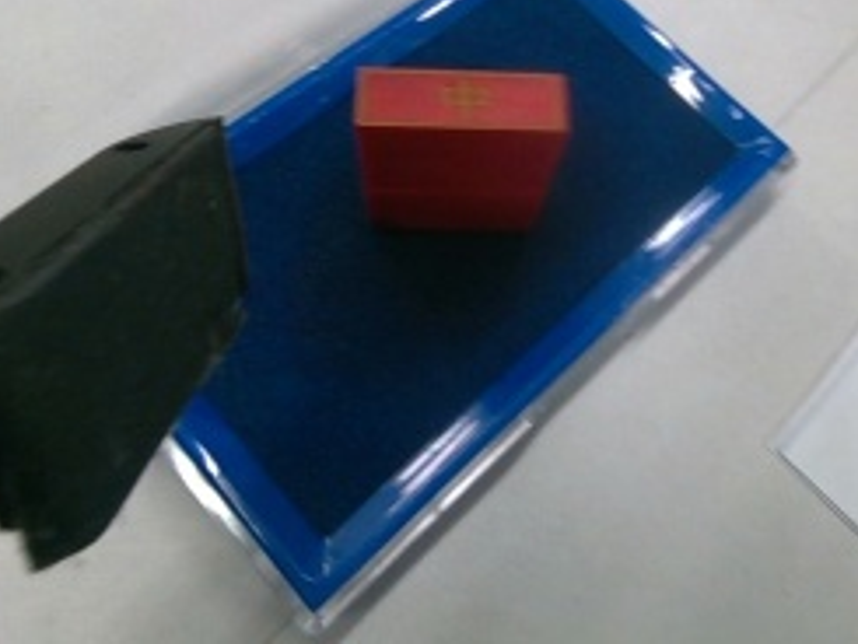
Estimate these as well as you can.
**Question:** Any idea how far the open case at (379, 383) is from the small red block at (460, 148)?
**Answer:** Best guess: 4.8 centimetres.

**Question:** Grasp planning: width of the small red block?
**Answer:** Best guess: 3.4 centimetres.

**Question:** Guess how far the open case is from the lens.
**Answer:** Close to 14.1 centimetres.

